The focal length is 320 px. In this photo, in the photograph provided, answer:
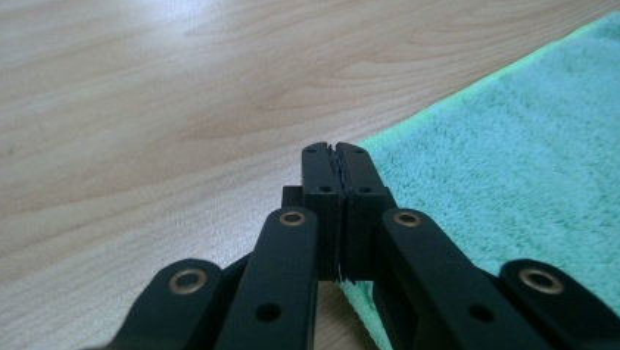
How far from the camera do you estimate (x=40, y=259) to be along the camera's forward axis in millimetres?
103

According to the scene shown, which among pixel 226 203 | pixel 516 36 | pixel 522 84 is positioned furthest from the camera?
pixel 516 36

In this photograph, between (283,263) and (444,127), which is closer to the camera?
(283,263)

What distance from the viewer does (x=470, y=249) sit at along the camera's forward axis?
0.347 feet

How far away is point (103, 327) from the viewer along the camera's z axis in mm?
97

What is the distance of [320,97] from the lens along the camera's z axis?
14.8 centimetres

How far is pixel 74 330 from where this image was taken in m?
0.10

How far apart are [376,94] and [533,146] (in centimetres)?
7.5

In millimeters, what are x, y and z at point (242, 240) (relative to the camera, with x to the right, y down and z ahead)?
(-24, 23, 115)

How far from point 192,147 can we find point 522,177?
13.5 centimetres

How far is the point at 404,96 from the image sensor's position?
155 mm

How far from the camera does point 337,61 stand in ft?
0.53

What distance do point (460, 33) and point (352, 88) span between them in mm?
83

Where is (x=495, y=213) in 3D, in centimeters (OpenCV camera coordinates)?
(6.8, 1.4, 11.7)

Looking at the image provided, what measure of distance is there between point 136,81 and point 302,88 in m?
0.07

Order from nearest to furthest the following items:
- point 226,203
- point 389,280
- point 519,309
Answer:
point 519,309, point 389,280, point 226,203

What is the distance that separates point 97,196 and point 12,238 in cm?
2.7

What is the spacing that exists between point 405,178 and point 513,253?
0.143 feet

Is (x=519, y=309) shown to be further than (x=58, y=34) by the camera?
No

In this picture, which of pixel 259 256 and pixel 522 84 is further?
pixel 522 84

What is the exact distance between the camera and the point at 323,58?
160 mm

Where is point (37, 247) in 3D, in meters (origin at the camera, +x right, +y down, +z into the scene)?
(-0.090, 0.024, 0.105)

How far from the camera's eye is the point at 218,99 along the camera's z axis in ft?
0.46
